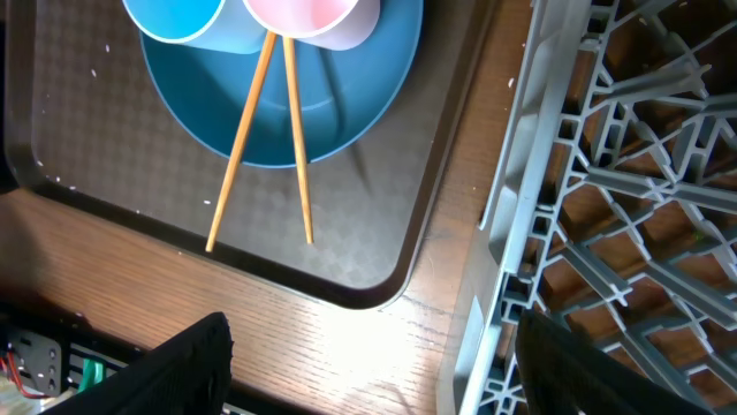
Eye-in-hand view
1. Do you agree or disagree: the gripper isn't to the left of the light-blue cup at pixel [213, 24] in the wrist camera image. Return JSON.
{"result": "agree"}
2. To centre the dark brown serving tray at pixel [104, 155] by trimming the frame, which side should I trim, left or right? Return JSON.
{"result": "right"}
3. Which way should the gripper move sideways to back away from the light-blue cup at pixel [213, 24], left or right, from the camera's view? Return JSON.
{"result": "right"}
